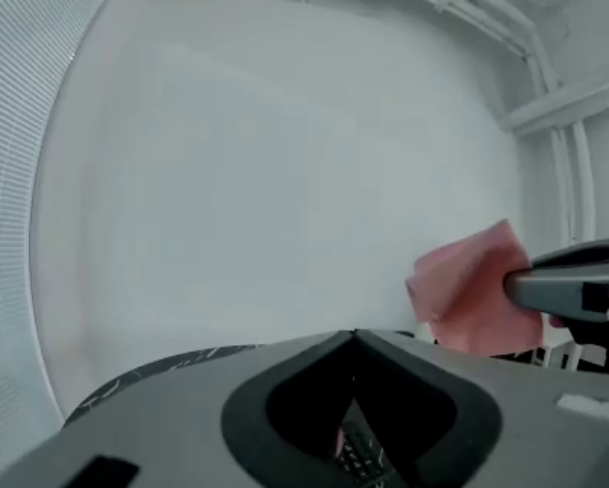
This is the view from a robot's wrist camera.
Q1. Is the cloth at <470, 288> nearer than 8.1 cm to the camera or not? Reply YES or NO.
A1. NO

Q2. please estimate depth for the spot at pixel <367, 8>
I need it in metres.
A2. ~1.036 m

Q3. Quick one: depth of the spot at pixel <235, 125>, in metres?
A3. ~1.020 m

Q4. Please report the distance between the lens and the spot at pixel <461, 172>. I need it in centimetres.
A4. ~116.7 cm

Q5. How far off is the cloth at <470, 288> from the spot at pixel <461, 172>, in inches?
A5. ~55.9 in

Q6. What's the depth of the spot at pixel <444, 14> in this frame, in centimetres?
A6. ~109.0 cm

